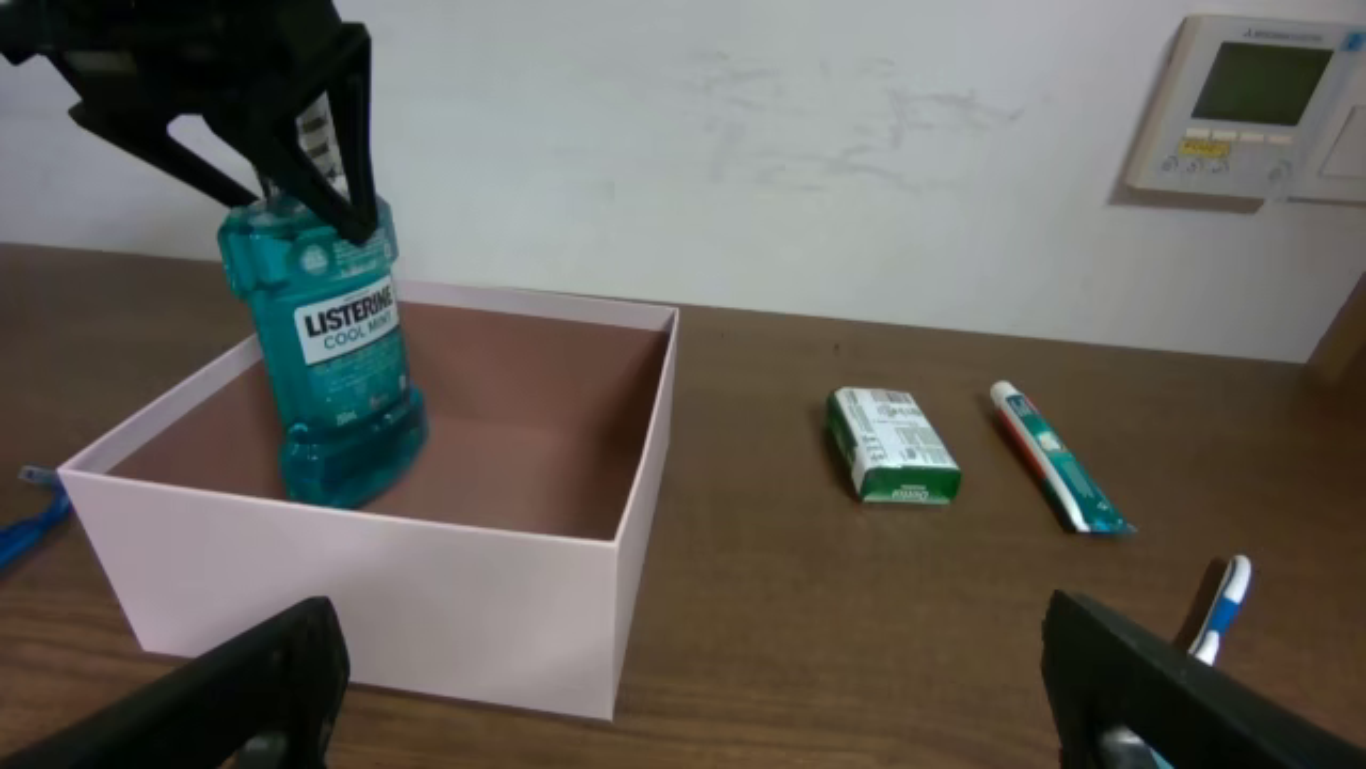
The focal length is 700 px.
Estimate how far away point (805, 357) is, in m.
0.55
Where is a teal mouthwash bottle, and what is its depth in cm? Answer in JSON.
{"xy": [310, 278], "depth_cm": 26.9}
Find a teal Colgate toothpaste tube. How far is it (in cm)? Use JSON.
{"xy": [1074, 492], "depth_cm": 39.9}
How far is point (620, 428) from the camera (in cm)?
42.1
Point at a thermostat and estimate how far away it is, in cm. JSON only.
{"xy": [1260, 71], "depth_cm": 49.4}
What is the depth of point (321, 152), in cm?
26.9
